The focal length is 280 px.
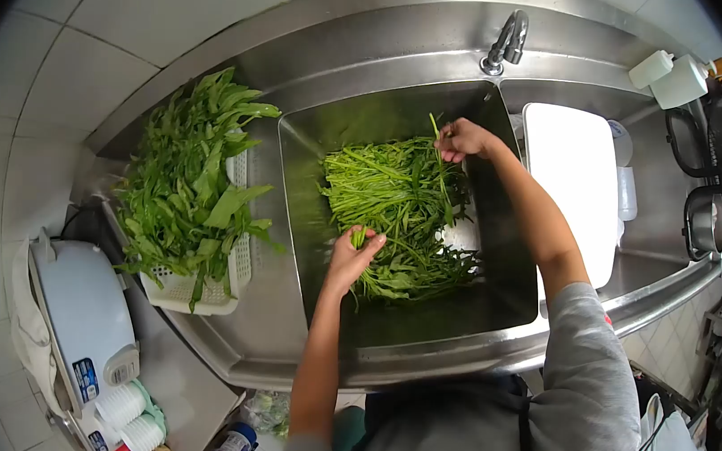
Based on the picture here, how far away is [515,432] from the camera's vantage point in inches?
6.28

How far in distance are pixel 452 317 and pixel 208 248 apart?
62.1cm

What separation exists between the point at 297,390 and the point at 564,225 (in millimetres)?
425

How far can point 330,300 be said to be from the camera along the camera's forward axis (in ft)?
1.277

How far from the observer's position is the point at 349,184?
0.715 metres

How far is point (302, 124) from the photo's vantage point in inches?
25.83

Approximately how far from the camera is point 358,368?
1.482 ft

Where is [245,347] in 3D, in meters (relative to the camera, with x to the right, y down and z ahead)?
(-0.243, 0.254, 0.498)

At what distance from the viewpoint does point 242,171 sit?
0.454 m

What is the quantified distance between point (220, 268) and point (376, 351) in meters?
0.295

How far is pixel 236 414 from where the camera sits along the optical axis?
106.6 centimetres

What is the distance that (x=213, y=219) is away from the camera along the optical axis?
302 millimetres

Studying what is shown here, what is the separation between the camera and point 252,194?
14.09 inches

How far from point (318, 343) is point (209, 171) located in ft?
0.919

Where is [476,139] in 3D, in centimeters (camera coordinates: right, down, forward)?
(18.4, -13.9, 39.4)

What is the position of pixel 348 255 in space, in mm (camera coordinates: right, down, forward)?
(-18, 45, 413)
